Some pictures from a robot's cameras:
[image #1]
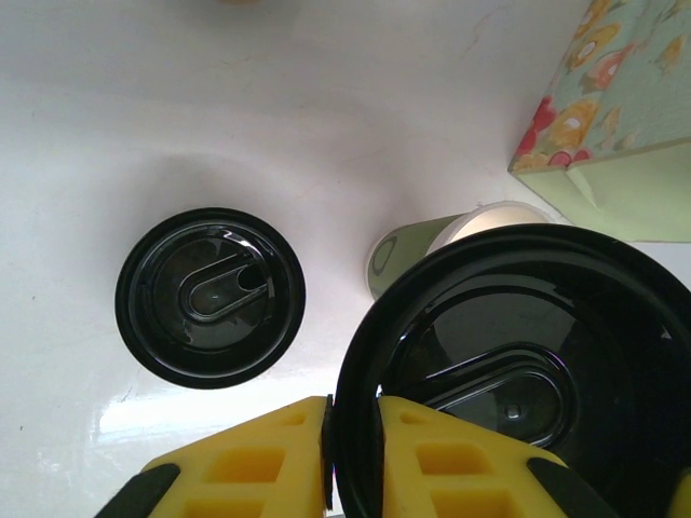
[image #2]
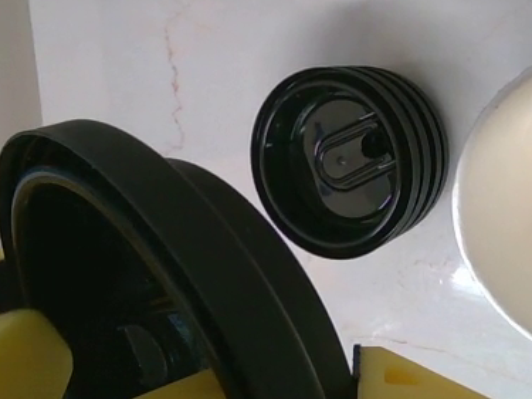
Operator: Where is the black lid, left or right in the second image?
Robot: Right
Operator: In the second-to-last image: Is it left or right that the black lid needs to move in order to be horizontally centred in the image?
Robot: Right
